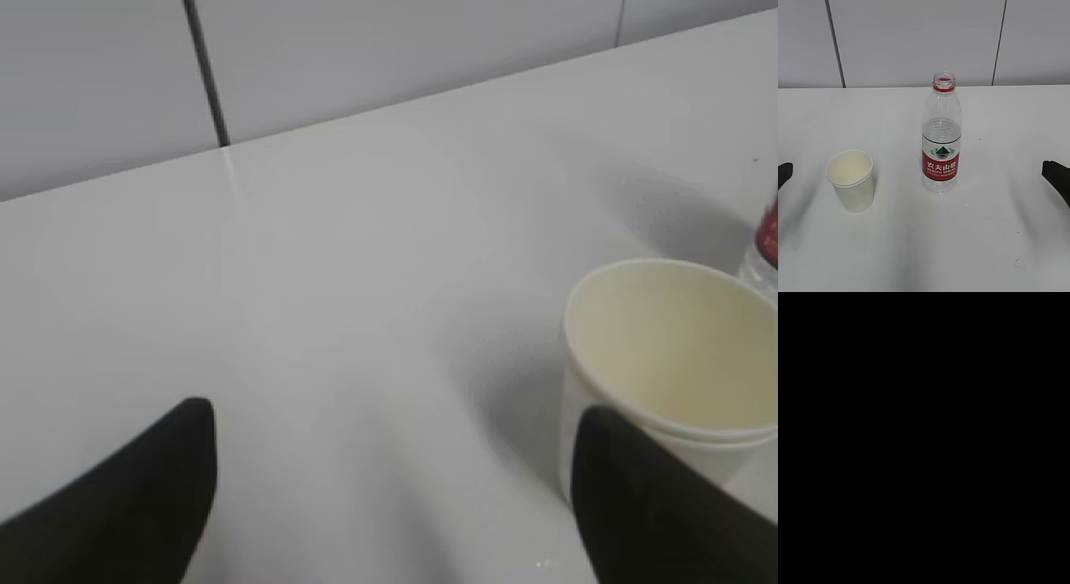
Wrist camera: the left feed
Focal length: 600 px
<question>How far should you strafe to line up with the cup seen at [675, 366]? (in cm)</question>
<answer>right 9.8</answer>
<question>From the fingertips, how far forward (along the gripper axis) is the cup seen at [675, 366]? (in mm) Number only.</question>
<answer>86</answer>
